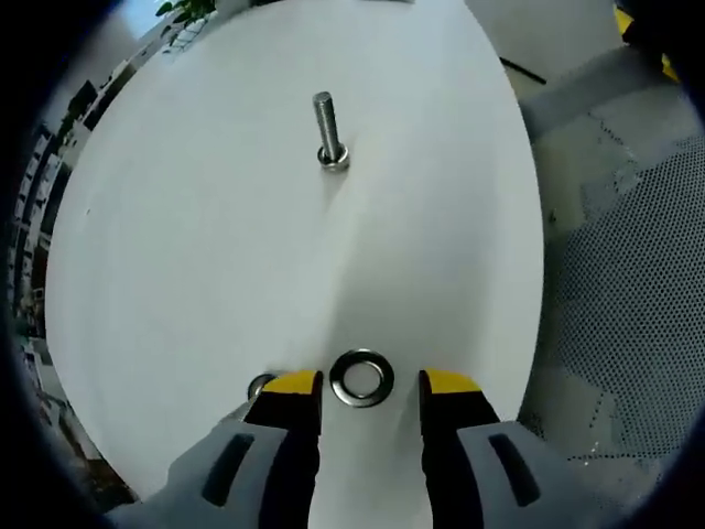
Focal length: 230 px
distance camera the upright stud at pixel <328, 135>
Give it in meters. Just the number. 0.115
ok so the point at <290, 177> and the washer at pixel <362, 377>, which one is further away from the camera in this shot point at <290, 177>
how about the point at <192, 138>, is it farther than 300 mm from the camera nope
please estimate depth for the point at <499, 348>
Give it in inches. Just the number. 5.2
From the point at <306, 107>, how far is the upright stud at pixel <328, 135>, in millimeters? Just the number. 86
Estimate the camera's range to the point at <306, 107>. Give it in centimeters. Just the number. 16.2
